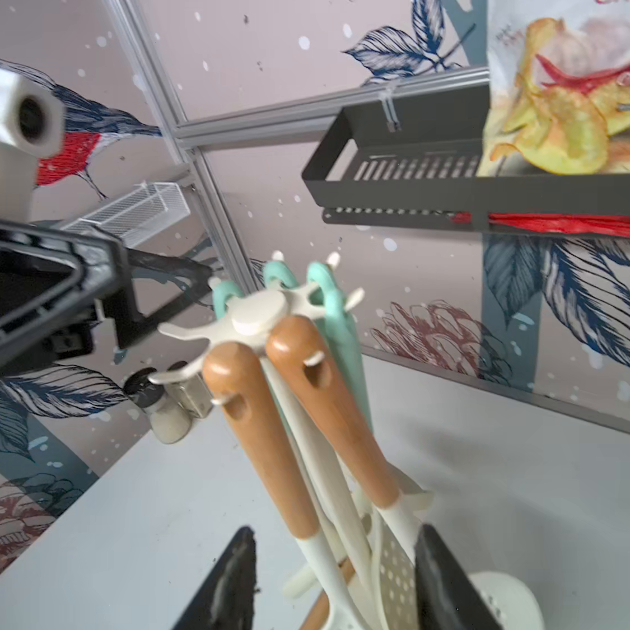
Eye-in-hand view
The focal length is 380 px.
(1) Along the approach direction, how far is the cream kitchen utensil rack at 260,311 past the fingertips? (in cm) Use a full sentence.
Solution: Projected onto the approach axis, the distance from the fingertips to the cream kitchen utensil rack at 260,311 comes to 9.5 cm.
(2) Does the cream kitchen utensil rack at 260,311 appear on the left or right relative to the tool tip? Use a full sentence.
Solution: The cream kitchen utensil rack at 260,311 is positioned to the gripper's left.
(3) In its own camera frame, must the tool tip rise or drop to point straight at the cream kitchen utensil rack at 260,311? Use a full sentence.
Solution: To be aimed dead at the cream kitchen utensil rack at 260,311, I should move in my camera view up.
